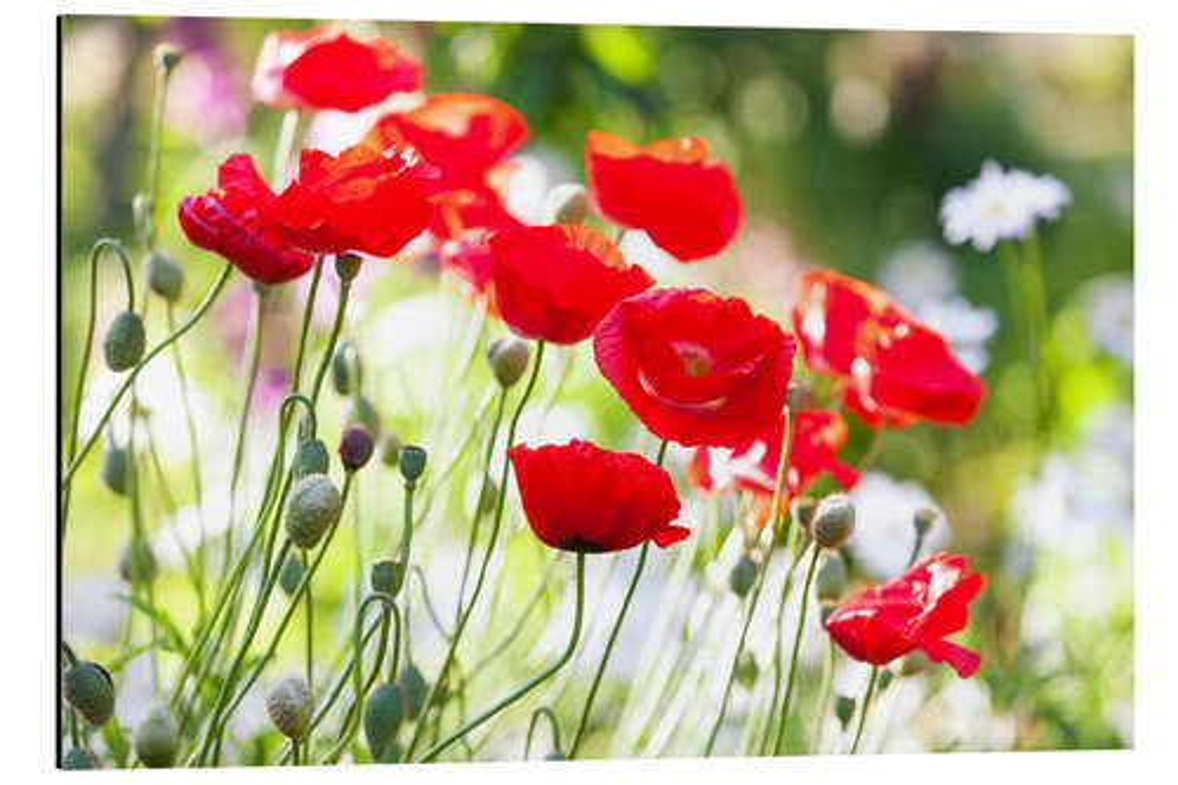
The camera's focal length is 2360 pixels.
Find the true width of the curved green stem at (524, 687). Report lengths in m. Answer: 0.003 m.
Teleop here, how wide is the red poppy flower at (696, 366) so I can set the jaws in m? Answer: 0.065 m.
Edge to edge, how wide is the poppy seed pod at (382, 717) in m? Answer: 0.012 m.
